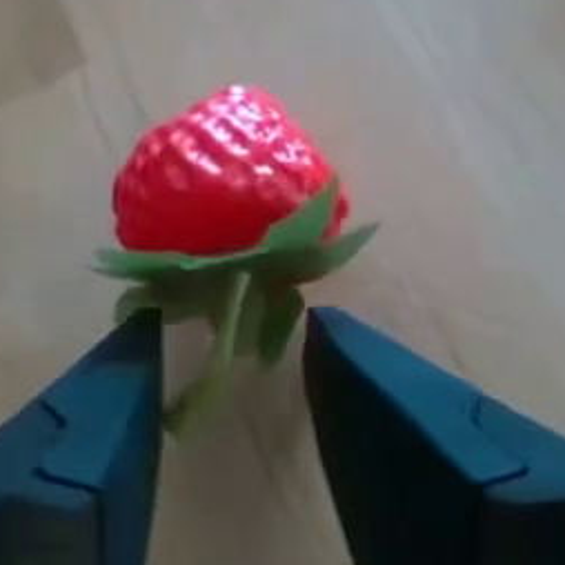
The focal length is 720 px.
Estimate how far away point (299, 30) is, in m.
0.12
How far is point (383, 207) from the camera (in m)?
0.11
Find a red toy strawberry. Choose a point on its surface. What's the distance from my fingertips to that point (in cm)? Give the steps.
Where the fingertips would meet: pixel (246, 331), depth ≈ 10.9 cm
Red toy strawberry: pixel (230, 196), depth ≈ 9.6 cm
Ahead = object depth - fingertip depth = 9.6 - 10.9 = -1.3 cm
Right of the fingertips ≈ -0.3 cm
Down from the fingertips ≈ -2.0 cm
Straight-line distance = √(ahead² + right² + down²) = √((-1.3)² + (-0.3)² + (-2.0)²) = 2.4 cm
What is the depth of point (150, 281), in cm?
10.8
